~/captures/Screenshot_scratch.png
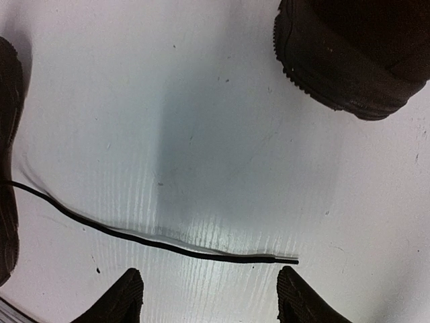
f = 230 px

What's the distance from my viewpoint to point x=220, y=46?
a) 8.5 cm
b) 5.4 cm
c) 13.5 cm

c) 13.5 cm

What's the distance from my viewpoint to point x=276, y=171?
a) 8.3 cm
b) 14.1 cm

b) 14.1 cm

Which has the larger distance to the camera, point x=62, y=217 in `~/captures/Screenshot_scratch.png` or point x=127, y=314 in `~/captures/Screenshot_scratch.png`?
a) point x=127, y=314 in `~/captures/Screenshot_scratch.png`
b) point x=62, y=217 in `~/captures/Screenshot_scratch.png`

b) point x=62, y=217 in `~/captures/Screenshot_scratch.png`

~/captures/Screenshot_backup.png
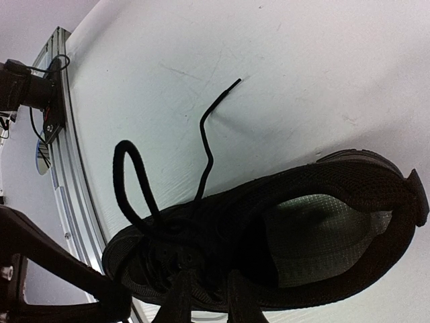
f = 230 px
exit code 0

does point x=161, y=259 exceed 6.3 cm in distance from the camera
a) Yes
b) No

a) Yes

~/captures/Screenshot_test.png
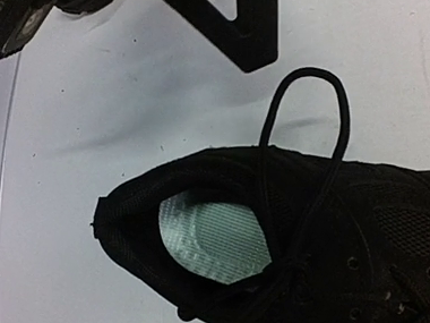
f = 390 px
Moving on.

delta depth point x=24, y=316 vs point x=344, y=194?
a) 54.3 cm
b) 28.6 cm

b) 28.6 cm

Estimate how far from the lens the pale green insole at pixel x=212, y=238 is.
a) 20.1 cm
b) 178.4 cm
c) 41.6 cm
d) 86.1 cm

a) 20.1 cm

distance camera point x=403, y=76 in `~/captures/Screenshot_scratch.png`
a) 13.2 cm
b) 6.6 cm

b) 6.6 cm

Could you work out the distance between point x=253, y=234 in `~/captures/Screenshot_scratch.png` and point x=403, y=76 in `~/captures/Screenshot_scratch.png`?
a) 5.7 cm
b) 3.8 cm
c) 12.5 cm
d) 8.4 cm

c) 12.5 cm

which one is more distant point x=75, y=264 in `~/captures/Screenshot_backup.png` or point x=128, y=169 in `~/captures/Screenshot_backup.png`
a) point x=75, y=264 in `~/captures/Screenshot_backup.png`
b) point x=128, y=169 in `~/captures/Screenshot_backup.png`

b) point x=128, y=169 in `~/captures/Screenshot_backup.png`

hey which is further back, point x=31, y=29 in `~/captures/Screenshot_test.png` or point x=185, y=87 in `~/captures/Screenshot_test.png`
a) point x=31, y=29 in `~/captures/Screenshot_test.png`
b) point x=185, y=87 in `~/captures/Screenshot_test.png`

b) point x=185, y=87 in `~/captures/Screenshot_test.png`

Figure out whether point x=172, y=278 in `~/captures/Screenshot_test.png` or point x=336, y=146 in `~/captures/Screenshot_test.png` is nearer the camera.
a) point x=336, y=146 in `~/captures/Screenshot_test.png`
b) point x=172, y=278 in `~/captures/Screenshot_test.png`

b) point x=172, y=278 in `~/captures/Screenshot_test.png`

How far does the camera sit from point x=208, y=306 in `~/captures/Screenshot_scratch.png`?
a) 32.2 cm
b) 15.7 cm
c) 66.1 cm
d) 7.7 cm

b) 15.7 cm

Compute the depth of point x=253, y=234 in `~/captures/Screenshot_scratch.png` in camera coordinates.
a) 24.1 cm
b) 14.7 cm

b) 14.7 cm

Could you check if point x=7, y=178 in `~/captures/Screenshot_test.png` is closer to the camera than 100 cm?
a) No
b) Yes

b) Yes

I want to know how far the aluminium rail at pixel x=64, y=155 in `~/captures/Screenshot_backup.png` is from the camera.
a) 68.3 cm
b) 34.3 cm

b) 34.3 cm

